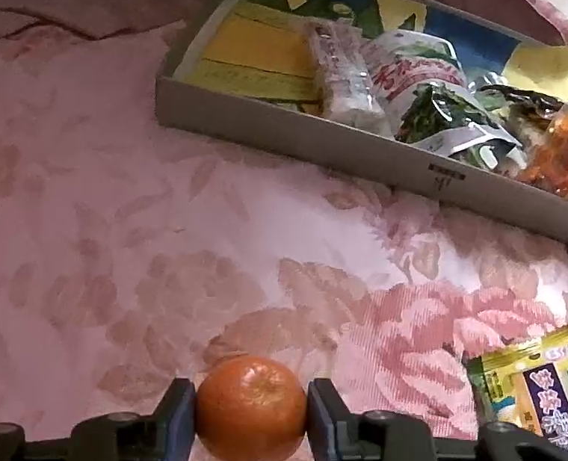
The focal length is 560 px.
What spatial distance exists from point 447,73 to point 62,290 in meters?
0.299

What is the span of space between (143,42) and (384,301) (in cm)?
28.5

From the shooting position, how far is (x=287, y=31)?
1.503ft

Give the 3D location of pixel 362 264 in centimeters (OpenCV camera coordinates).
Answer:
(4.2, 1.8, 29.6)

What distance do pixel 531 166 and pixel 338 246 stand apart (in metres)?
0.141

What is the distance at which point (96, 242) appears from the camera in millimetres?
265

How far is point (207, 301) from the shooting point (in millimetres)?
256

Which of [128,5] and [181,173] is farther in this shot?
[128,5]

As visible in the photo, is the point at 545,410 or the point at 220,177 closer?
the point at 545,410

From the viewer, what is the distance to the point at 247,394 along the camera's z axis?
0.437 feet

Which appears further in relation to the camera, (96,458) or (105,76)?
(105,76)

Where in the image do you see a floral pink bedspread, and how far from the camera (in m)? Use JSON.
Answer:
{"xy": [69, 220], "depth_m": 0.271}

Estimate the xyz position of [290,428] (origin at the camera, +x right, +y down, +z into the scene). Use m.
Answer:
(0.002, 0.049, 0.132)

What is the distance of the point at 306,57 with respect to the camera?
433 mm

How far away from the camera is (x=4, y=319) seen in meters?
0.222

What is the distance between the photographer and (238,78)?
394 mm

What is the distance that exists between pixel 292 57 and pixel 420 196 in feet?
0.543

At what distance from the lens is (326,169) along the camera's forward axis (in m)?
0.342
